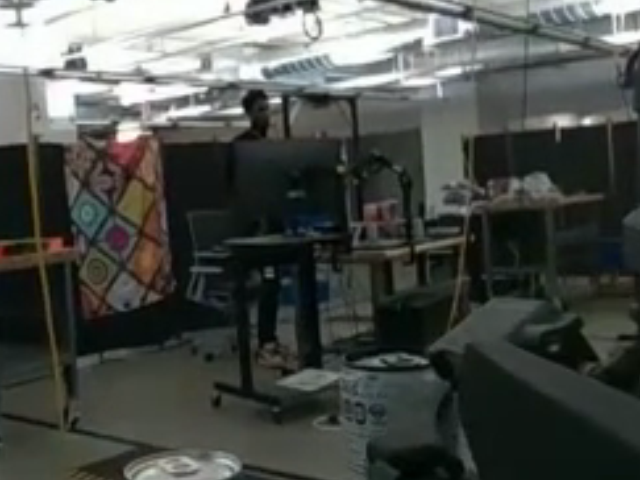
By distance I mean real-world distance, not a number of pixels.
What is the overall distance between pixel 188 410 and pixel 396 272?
1496 millimetres

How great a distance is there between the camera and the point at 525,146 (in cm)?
541.2

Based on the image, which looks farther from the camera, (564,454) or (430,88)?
(430,88)

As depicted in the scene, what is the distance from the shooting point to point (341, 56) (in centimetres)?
572.1

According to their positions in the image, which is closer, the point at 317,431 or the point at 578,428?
the point at 578,428

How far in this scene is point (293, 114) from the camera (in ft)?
17.767

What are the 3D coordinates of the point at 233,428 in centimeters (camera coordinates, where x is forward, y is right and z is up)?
(416.2, -42.9, -91.4)

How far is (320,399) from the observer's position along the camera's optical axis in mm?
4465

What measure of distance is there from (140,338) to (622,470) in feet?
18.882

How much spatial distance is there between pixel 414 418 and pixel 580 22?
5.632m

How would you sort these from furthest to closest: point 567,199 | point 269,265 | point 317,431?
point 567,199 → point 269,265 → point 317,431

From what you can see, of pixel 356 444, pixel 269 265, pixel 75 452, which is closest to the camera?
pixel 356 444

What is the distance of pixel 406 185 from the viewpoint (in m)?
5.383

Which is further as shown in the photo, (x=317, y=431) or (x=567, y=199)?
(x=567, y=199)

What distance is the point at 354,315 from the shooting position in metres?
5.264

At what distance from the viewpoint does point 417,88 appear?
221.92 inches

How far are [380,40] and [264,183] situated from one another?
168.8 centimetres

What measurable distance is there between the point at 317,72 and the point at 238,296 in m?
1.848

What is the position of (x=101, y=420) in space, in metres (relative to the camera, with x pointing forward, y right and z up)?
(4.307, -1.127, -0.937)

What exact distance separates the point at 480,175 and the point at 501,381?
5460 millimetres

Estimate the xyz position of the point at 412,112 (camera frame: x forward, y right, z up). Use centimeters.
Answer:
(560.9, 55.4, 80.9)

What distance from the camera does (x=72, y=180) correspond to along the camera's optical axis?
5.581 meters

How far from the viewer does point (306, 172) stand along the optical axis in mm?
4629
